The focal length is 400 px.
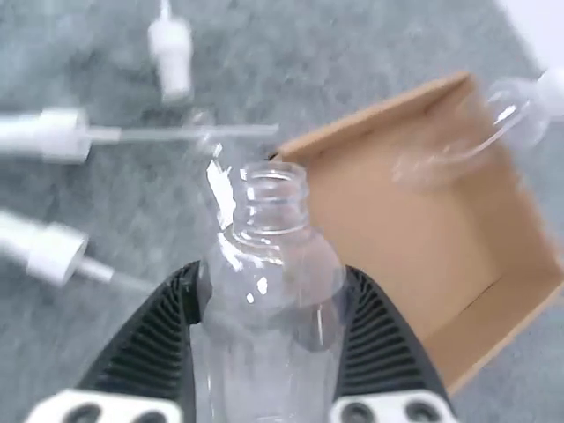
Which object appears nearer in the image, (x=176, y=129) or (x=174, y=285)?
(x=174, y=285)

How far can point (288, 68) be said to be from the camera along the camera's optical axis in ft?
0.889

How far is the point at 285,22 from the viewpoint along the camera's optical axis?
0.906 feet

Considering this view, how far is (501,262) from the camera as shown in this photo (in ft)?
1.081

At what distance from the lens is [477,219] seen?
1.087 feet

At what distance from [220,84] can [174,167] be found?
6.3 cm

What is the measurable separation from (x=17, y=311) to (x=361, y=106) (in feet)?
0.801

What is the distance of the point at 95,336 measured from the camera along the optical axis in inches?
7.77

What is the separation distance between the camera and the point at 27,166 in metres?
0.201

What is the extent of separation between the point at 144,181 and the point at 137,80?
0.195 ft

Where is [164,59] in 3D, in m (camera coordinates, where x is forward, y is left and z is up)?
(0.233, 0.073, 0.090)

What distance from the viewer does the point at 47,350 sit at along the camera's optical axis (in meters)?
0.189

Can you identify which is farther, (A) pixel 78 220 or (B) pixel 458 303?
(B) pixel 458 303

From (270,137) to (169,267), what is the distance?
0.102 meters

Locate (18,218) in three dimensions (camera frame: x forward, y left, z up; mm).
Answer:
(194, 132, -3)

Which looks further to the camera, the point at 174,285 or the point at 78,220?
the point at 78,220

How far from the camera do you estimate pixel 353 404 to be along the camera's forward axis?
7.7cm
